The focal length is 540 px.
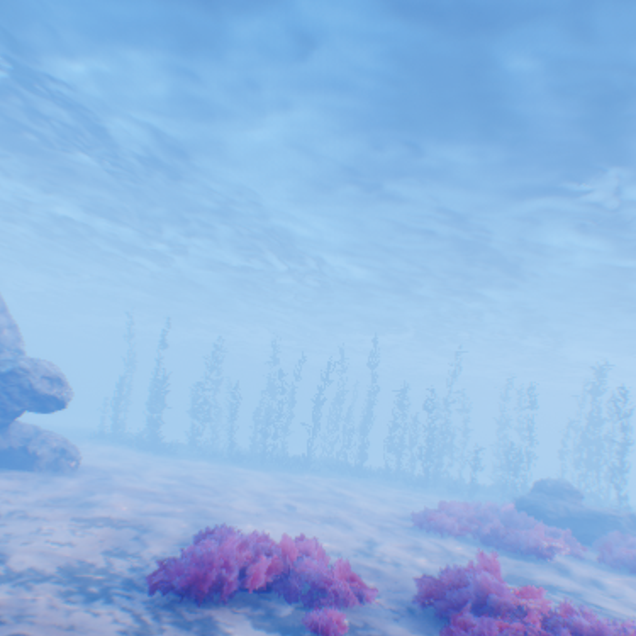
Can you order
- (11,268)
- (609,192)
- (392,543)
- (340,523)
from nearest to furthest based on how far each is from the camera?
(392,543) → (340,523) → (609,192) → (11,268)

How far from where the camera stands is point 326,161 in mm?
22424

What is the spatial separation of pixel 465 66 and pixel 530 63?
66.6 inches

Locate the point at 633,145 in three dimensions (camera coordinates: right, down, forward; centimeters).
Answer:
(1020, -542, 1827)

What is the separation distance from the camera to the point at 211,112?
20333 millimetres

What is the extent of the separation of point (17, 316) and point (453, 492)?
2813 inches

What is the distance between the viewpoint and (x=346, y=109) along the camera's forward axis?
18.9 meters

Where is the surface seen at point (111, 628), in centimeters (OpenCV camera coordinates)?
(-193, 290, 474)

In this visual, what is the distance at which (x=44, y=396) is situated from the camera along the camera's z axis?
13602mm

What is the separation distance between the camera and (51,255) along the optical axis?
140ft

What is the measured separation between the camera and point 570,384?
6612 cm

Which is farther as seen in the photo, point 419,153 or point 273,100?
point 419,153

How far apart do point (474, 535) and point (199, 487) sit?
797 cm

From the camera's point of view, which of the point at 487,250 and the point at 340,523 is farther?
the point at 487,250

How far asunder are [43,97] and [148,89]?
14.9ft

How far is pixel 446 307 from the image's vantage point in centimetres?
4053

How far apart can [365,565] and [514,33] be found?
13.4 metres

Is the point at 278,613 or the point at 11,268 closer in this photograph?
the point at 278,613

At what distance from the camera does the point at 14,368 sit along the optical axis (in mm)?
13339

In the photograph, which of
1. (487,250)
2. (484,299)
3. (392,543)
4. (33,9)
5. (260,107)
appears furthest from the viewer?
(484,299)

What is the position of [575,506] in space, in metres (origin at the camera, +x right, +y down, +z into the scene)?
(8.21, 6.04, 16.47)

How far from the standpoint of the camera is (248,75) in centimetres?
1800

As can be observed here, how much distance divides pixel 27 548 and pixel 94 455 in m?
15.2
